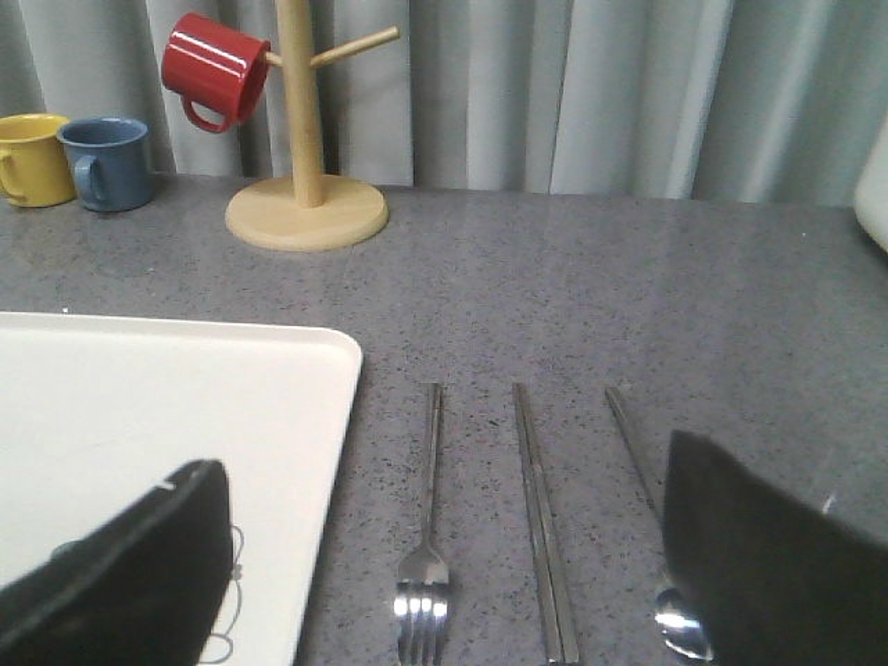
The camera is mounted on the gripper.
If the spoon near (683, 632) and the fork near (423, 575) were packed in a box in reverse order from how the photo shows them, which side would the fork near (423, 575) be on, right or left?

right

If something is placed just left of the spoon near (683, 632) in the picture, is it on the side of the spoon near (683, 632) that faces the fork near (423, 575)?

yes

